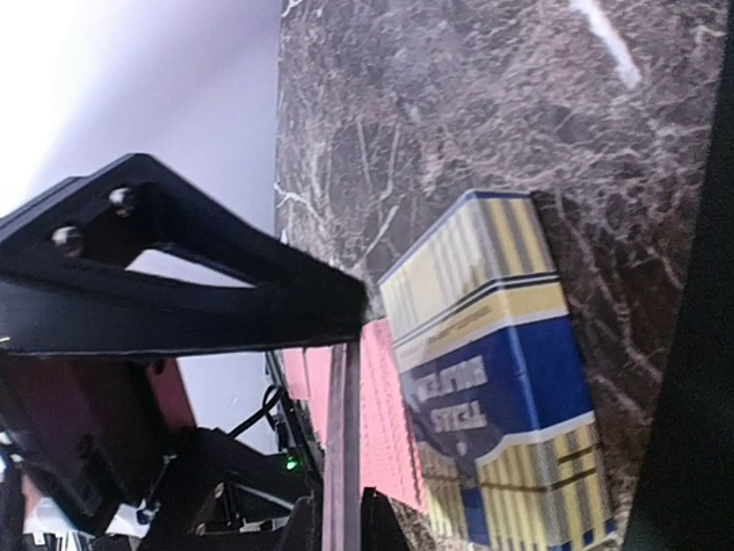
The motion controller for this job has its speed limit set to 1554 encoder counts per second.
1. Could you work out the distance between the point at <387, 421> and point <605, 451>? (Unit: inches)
5.2 inches
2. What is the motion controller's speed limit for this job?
The speed limit is 1554 encoder counts per second.
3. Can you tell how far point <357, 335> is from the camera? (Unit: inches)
3.7 inches
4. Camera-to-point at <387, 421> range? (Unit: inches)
8.4 inches
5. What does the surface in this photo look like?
It is a dark brownish-grey, marble-patterned surface with pale veins.
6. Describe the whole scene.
A blue and yellow striped box lies on a dark marbled surface, with something flat and pink beside it. Black gripper parts reach in from the left, and there are cables and a small green light near the bottom. A pale wall fills the upper left.
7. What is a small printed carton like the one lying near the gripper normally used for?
Holding and protecting a packaged product
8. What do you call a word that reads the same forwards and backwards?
A palindrome
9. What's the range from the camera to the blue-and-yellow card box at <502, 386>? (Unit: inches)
4.0 inches
